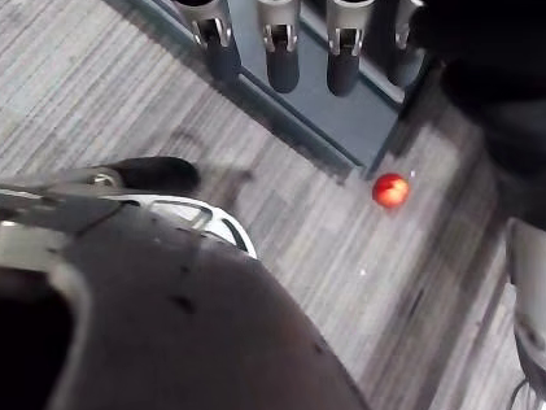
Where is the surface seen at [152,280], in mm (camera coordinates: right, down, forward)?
(-26, 17, 94)

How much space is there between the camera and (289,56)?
15.8 centimetres

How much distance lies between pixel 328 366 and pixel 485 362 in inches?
24.01

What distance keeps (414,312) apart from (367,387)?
11.8 centimetres

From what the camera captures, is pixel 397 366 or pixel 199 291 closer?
pixel 199 291

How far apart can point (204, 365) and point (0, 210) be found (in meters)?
0.096

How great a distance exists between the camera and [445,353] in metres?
0.560

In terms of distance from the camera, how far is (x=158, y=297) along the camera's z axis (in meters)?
0.087

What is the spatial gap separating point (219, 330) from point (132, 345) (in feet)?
0.048

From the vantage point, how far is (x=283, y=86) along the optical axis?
7.01 inches

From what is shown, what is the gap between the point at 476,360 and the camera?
57.5 cm

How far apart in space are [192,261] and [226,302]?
25 millimetres

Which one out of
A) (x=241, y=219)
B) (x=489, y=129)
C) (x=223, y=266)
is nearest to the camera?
(x=489, y=129)

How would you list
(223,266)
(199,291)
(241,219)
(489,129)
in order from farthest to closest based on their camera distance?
(241,219) > (223,266) > (199,291) > (489,129)

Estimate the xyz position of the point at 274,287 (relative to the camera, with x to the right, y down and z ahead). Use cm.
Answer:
(0.1, 2.8, 13.9)

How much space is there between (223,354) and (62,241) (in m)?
0.064

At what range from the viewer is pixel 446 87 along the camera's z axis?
72 millimetres

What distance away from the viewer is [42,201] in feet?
0.474

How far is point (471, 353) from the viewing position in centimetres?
57.2

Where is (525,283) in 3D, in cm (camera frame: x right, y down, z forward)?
(6.0, 1.9, 8.8)

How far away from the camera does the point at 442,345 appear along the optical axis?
55.8 cm

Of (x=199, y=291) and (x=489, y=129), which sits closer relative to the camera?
(x=489, y=129)
